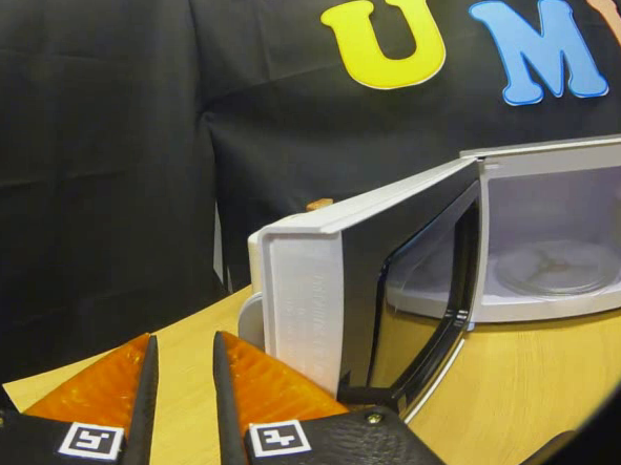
**Question:** Find the depth of point (94,80). In centimeters, please. Roughly is fine.
**Answer:** 66 centimeters

**Question:** Which of point (5,0) and point (211,207) is at the front, depth-wise?
**Answer:** Point (5,0)

**Question:** whether point (156,169) is farther from the viewer than point (477,124)
**Answer:** Yes

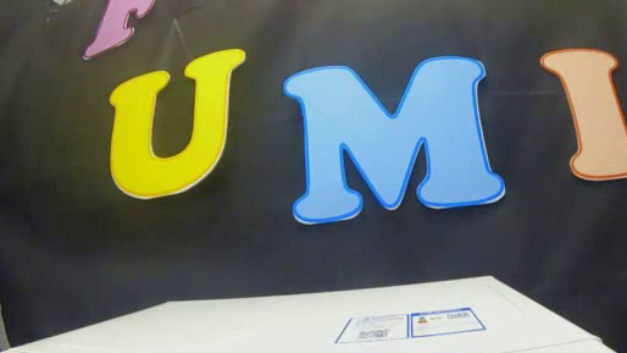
**Question:** Find the depth of point (459,329). In centimeters, please. Roughly is fine.
**Answer:** 19 centimeters

**Question:** Which of point (466,16) and point (143,338) is at the front, depth-wise?
**Answer:** Point (143,338)

**Question:** whether point (405,44) is farther from the viewer than point (560,186)
**Answer:** Yes

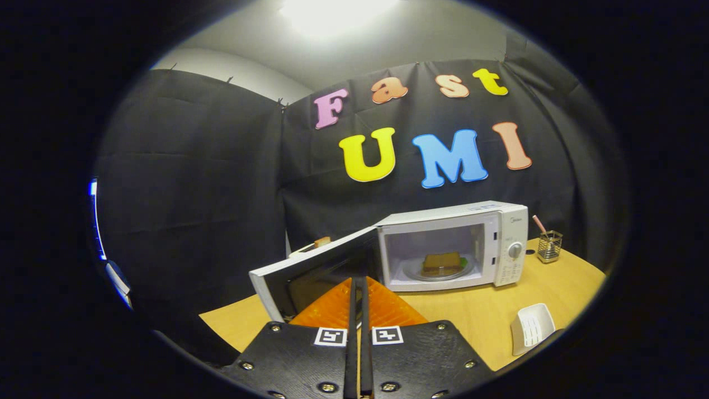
**Question:** Find the depth of the plate at (413,270). In centimeters, please. Roughly is fine.
**Answer:** 53 centimeters

**Question:** Which of point (282,172) and the white microwave at (502,245) is at the front, depth-wise?
**Answer:** The white microwave at (502,245)

**Question:** whether point (496,161) is farther from the viewer than the wooden table at (477,312)
**Answer:** Yes

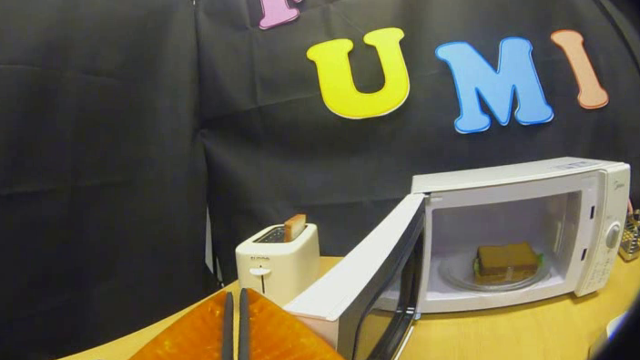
**Question:** Find the depth of the pale toaster at (276,262). In centimeters, please. Roughly is fine.
**Answer:** 52 centimeters

**Question:** Which of point (413,122) and point (482,230) is at the front, depth-wise?
**Answer:** Point (482,230)

**Question:** whether point (290,5) is farther from the viewer than point (89,335)
**Answer:** Yes

